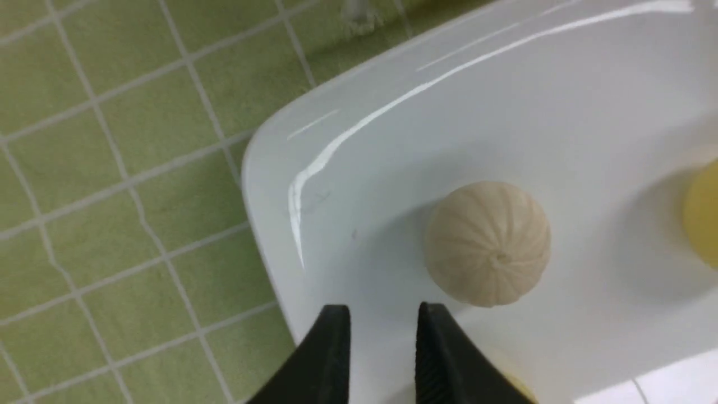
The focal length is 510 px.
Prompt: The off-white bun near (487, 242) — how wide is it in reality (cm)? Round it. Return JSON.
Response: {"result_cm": 5}

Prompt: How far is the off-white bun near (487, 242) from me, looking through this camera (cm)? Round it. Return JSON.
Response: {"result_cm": 20}

